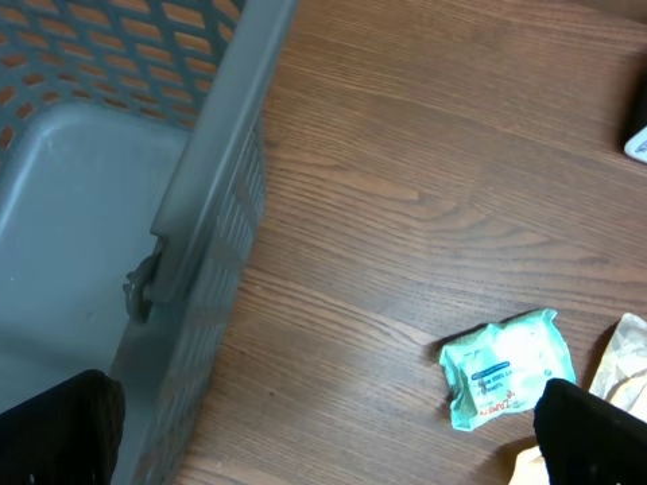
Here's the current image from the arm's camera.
Question: Which side of the fingers is the basket @ (216, 175) on, and how far over (cm)? Return JSON. Use signs: + is right.
Answer: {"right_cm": -4}

Question: What forward advance puts the fingertips level with the basket @ (216, 175) (cm)? Return JSON.
Answer: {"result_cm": 8}

